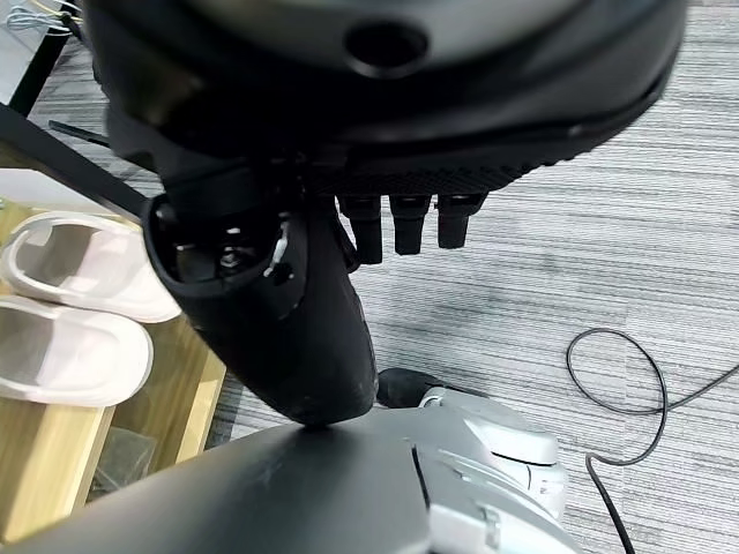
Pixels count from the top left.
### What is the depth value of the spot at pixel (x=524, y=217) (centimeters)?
58.4

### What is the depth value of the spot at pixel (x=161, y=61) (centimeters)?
4.2

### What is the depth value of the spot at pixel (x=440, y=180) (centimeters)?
6.7

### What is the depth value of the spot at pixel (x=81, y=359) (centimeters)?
34.3

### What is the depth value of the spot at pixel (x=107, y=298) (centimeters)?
34.9

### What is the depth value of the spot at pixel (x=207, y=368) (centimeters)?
51.8

